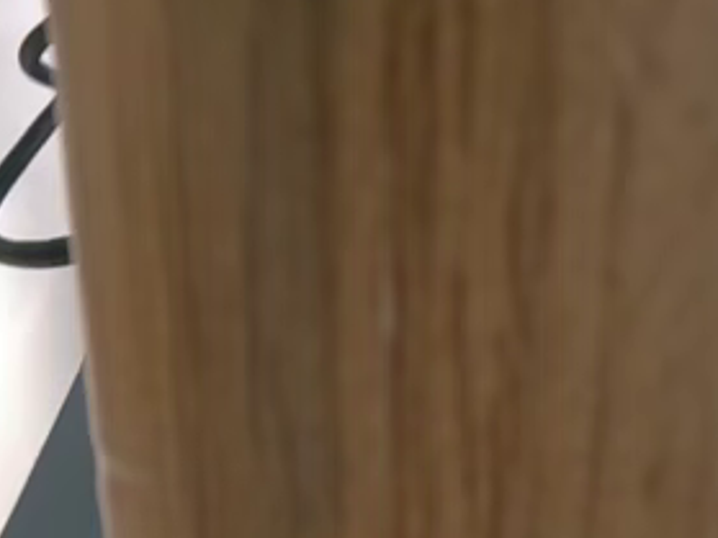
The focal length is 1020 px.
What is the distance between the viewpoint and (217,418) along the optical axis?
55 millimetres

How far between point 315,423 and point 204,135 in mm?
16

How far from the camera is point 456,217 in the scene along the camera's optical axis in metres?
0.052

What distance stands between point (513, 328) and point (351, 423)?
0.033ft

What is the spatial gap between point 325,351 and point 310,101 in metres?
0.013

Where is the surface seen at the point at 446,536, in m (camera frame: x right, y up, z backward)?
(0.005, -0.015, -0.056)

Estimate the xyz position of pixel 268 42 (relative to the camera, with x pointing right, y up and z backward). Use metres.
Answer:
(-0.004, 0.011, -0.050)

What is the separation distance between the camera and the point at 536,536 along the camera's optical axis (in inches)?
2.21

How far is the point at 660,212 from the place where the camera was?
0.052 m

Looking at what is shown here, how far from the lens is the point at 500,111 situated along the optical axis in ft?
0.166

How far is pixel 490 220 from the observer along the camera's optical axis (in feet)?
0.171

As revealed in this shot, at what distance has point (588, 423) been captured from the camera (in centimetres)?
5.5

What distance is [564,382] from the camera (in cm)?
5.4

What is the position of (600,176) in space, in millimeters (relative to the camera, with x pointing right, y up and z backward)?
(12, 4, -51)

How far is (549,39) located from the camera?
50 millimetres

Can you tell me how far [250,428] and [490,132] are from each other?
0.020 m
